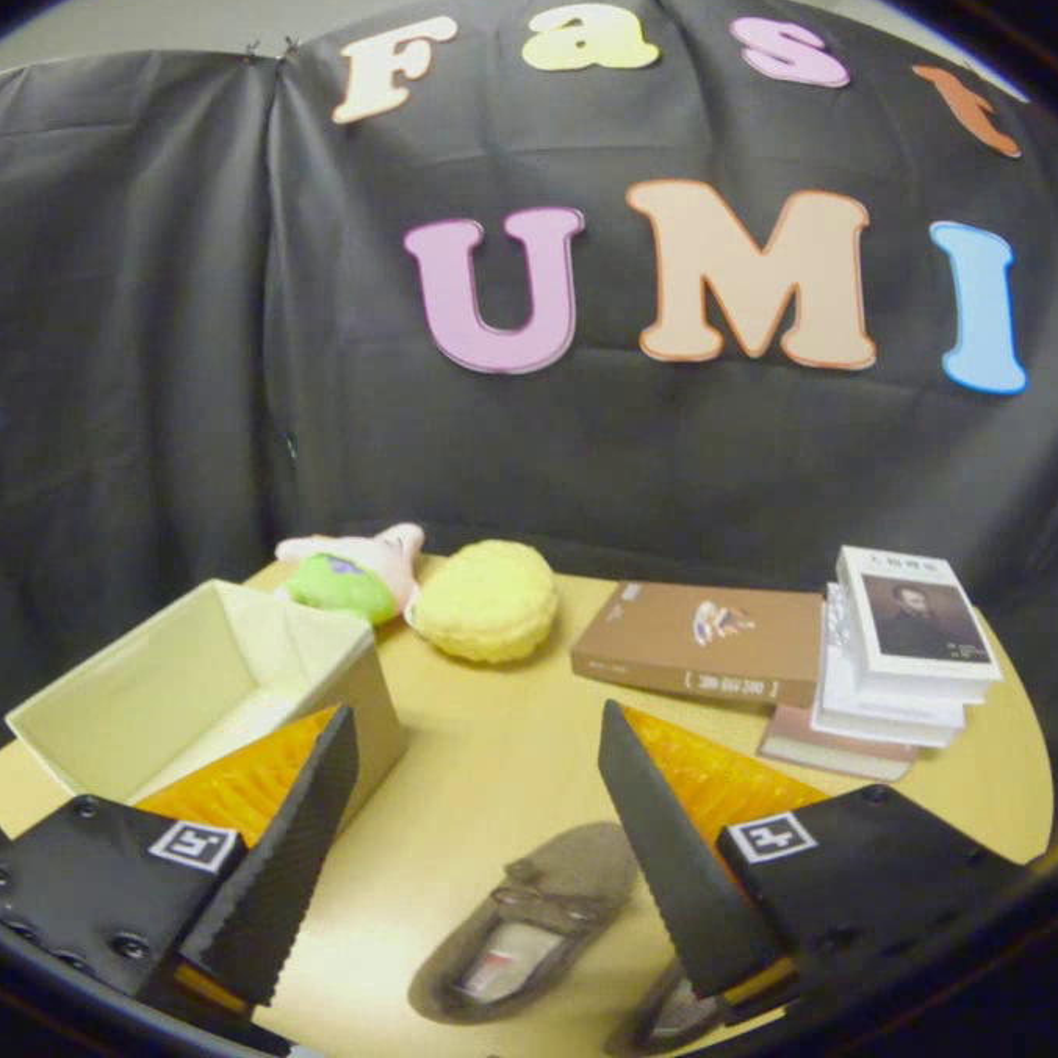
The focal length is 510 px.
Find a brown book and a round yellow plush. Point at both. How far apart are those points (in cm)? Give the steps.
Brown book: at (700, 640), depth ≈ 47.2 cm
Round yellow plush: at (484, 609), depth ≈ 51.8 cm
Difference across the image ≈ 22.0 cm
Depth difference = 51.8 - 47.2 = 4.6 cm
Straight-line distance = √(difference across the image² + depth difference²) = √(22.0² + 4.6²) = 22.5 cm
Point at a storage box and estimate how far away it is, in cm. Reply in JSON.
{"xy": [233, 661], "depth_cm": 46.7}
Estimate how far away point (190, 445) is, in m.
0.860
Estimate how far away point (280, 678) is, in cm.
47.0
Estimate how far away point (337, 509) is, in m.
1.029
